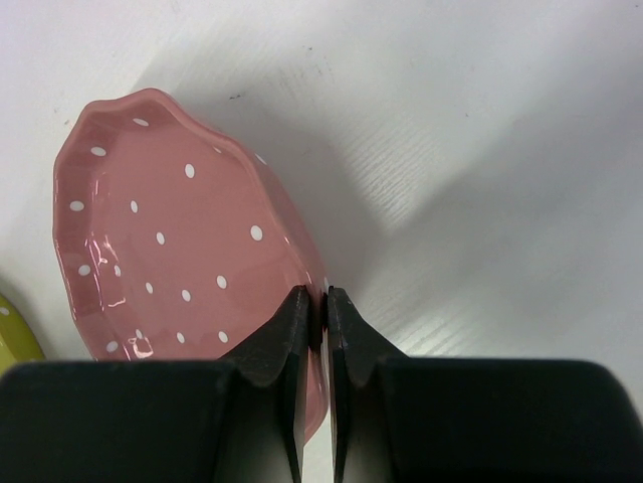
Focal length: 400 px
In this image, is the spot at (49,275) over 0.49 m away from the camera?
no
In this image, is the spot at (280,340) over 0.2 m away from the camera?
no
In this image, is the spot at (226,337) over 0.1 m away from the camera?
yes
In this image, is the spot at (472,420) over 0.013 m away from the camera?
yes
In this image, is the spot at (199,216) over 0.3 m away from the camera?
no
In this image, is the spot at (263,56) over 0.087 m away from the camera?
yes
